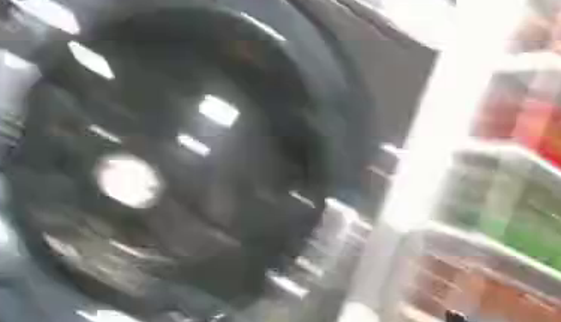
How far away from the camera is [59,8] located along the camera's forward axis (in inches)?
24.70

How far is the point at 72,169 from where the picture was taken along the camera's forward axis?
65.4 cm

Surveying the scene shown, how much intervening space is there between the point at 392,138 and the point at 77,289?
1.761 feet

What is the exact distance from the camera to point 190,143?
72.2 cm

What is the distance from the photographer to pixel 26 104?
62.0 cm

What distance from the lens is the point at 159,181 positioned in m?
0.706

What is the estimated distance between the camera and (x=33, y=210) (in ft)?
2.043

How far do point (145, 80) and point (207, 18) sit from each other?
0.388 ft

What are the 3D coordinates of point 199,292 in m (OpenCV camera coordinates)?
(-0.119, 0.196, 0.732)

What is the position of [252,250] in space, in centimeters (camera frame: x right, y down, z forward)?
(-4.3, 13.9, 76.3)

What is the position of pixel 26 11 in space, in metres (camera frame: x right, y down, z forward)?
(-0.295, -0.172, 0.615)

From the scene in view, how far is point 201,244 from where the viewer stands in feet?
2.404

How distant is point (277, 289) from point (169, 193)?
0.751ft

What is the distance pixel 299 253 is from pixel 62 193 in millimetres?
358

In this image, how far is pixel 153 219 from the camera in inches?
27.61

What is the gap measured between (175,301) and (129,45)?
14.02 inches

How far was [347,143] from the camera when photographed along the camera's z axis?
80.9 cm

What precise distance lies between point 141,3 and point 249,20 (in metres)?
0.148
